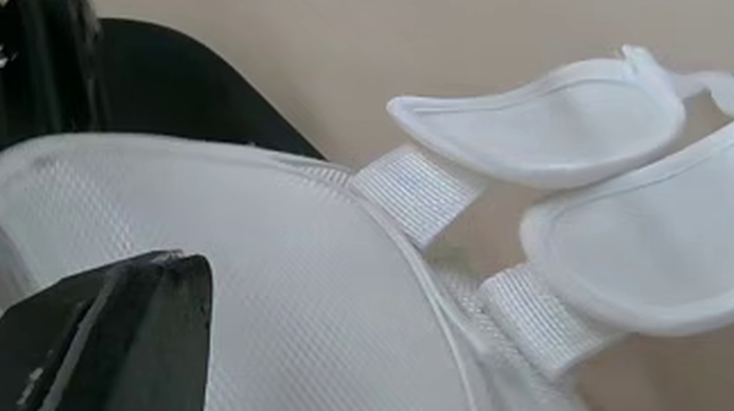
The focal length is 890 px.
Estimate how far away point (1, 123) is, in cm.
18.5
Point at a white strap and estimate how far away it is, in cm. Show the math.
Location: (425, 193)
Edges: (384, 155), (456, 218)
Apparent size = √((456 - 384)² + (218 - 155)²) = 96 px
True size ≈ 2.3 cm
Distance from the camera = focal length · true size / apparent size = 890 · 2.3 / 96 = 21.3 cm
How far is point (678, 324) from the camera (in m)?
0.163
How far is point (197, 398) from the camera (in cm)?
9.4
